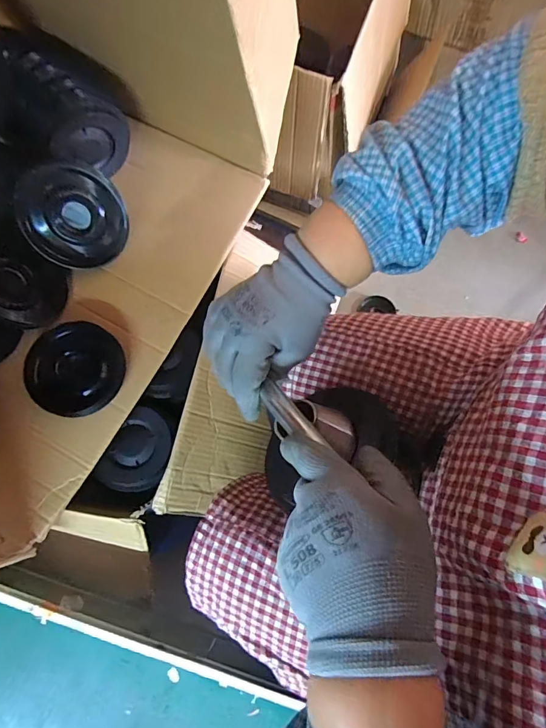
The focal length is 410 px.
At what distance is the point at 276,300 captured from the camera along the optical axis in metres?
0.315

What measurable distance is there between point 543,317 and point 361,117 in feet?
3.359

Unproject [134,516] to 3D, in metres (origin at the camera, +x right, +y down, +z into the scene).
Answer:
(-0.173, 0.199, 0.520)

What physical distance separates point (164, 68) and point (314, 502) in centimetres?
55.6

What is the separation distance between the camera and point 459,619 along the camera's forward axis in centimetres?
23.0

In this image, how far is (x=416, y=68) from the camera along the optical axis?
1.228 meters

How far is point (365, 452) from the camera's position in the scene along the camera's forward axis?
257 millimetres

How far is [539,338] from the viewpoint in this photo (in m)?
0.246

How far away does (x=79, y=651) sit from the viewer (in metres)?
0.451

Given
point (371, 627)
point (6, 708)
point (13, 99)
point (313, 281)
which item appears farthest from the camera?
point (13, 99)

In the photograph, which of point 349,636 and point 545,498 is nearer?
point 349,636

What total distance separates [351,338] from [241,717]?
0.436 metres

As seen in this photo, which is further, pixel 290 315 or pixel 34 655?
pixel 34 655

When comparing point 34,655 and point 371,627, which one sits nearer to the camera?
point 371,627

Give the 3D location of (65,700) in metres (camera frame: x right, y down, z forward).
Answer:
(-0.228, 0.377, 0.439)

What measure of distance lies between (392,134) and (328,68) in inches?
40.14

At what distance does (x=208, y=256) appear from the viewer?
608 mm

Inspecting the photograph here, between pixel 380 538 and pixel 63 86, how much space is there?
62.5 cm

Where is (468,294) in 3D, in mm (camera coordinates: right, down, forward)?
(645, -216, 1304)

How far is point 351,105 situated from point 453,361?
927 millimetres

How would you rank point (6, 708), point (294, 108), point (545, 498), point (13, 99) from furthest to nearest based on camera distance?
1. point (294, 108)
2. point (13, 99)
3. point (6, 708)
4. point (545, 498)

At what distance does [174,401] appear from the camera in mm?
611

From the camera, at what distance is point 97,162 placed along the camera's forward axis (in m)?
0.592
